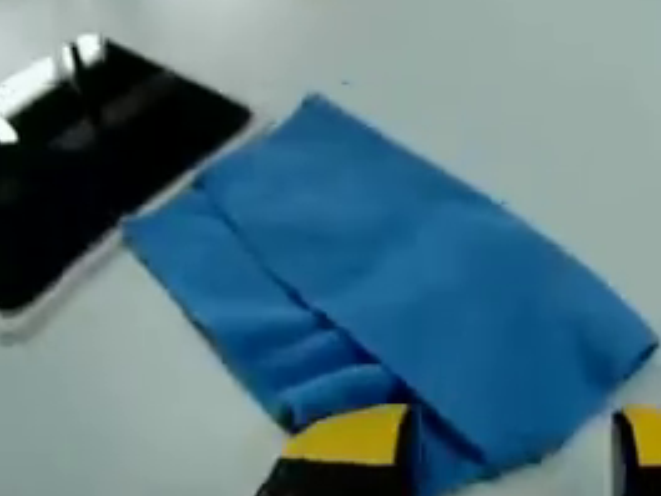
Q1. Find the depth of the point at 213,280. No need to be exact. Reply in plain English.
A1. The camera is 187 mm from the point at 213,280.

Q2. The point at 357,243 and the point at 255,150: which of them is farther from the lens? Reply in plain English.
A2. The point at 255,150.

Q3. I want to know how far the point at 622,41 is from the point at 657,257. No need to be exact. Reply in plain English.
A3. approx 199 mm

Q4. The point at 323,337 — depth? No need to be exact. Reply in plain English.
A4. Looks like 164 mm.

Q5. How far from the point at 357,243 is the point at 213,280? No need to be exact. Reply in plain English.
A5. The distance is about 54 mm.

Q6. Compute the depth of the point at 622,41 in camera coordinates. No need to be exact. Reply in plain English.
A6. It's about 291 mm away.

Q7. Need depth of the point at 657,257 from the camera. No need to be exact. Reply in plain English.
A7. Depth: 171 mm.

